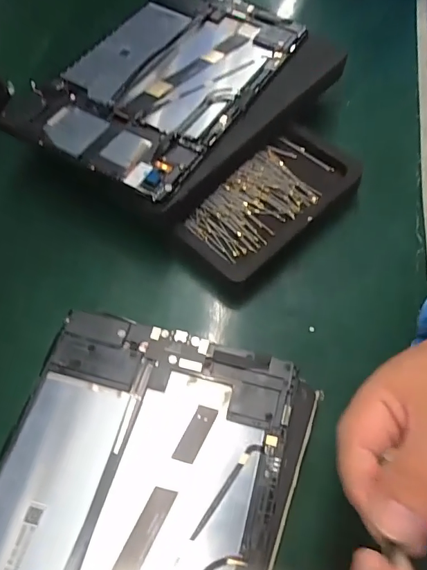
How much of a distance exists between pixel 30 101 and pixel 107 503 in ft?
0.963

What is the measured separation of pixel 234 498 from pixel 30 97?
32.0 centimetres

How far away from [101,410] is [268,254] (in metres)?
0.158

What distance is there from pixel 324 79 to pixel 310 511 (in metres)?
0.343

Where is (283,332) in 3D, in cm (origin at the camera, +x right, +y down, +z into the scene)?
(4.9, 3.4, 30.9)

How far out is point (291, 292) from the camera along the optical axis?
322 mm

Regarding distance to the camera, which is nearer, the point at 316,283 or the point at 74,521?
the point at 74,521

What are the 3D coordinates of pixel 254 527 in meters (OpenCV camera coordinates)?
(0.021, 0.126, 0.222)

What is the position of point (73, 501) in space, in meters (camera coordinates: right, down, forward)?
(-0.073, 0.114, 0.226)

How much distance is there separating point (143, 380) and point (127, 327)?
3.7 centimetres

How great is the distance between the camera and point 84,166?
32.1 cm

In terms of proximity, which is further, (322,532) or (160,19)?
(160,19)

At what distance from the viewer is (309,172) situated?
371mm

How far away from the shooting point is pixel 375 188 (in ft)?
1.240

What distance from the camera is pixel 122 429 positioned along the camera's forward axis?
0.245 m

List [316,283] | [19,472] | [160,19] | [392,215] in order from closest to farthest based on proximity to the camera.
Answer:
[19,472], [316,283], [392,215], [160,19]

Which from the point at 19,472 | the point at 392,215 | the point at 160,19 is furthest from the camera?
the point at 160,19

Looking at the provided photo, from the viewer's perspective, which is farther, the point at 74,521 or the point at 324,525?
the point at 324,525

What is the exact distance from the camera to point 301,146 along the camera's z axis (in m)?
0.385

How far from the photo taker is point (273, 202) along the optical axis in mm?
348

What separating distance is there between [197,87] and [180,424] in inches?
10.48

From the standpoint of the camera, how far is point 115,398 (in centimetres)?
25.7

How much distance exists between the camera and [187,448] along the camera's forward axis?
0.242m
